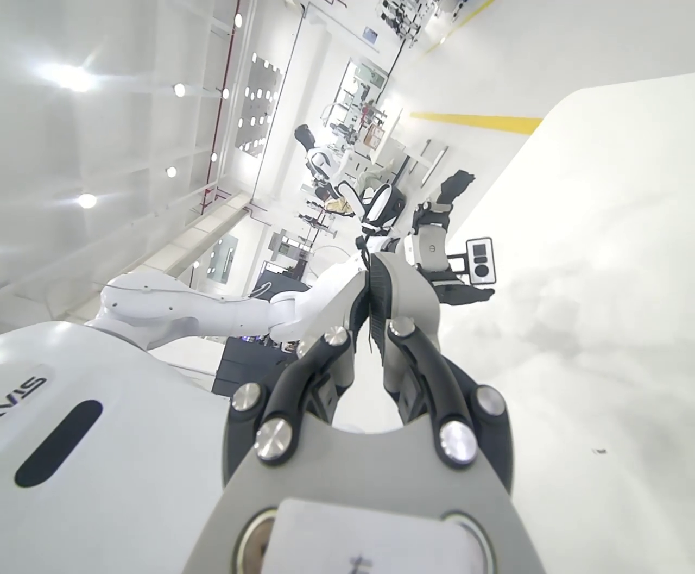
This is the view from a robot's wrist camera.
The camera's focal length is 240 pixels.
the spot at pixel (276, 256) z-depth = 21 feet.
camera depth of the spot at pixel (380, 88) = 20 feet.
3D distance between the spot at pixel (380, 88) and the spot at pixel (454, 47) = 10 feet.
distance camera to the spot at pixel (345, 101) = 21 feet.
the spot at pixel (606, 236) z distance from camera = 1 foot.
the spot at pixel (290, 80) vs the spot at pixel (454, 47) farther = The spot at pixel (290, 80).
